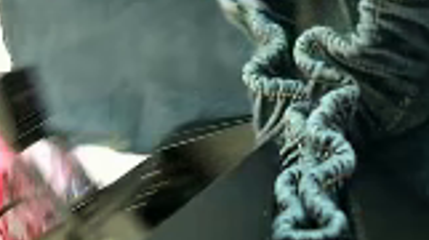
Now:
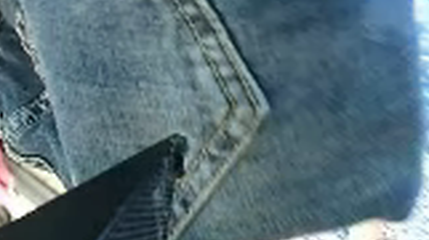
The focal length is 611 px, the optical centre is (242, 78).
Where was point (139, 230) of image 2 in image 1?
on the gripper
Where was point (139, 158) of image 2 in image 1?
on the gripper
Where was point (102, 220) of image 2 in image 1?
on the gripper
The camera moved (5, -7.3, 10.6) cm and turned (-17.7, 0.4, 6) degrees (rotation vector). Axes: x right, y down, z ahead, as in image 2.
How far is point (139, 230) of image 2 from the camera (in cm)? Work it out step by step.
In image 1: it moves with the camera, so can't triangulate
Estimated depth ≈ 13.4 cm
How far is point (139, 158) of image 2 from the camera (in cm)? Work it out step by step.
In image 1: it moves with the camera, so can't triangulate
Estimated depth ≈ 14.4 cm
